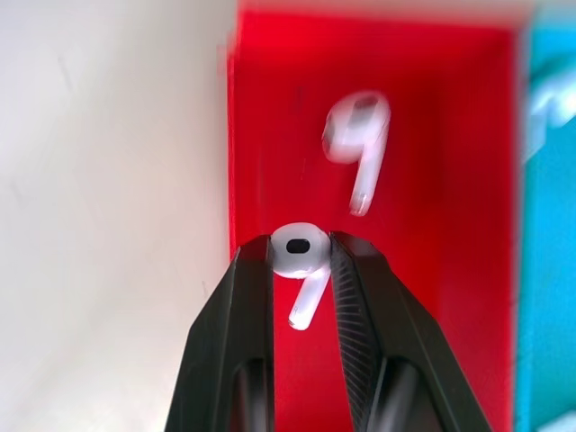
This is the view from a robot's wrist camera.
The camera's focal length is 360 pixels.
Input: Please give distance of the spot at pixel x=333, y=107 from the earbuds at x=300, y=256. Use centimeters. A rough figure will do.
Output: 10 centimeters
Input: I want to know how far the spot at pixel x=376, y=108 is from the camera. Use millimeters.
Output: 168 millimeters
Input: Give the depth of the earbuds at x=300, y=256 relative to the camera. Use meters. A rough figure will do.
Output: 0.10 meters
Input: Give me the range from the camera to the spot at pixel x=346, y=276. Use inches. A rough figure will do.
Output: 3 inches
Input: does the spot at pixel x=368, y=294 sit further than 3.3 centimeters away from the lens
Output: yes
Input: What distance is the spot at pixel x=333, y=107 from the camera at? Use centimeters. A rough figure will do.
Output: 18 centimeters
